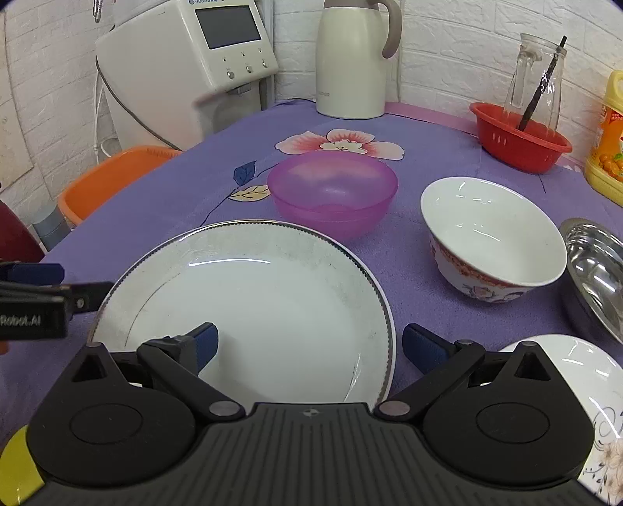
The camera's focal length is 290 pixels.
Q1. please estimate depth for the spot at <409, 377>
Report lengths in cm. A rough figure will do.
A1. 14 cm

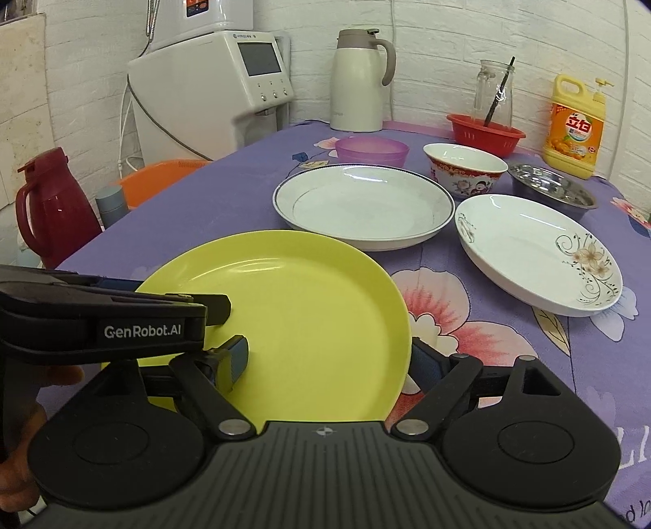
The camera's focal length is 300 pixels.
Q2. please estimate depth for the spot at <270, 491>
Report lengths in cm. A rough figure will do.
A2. 4 cm

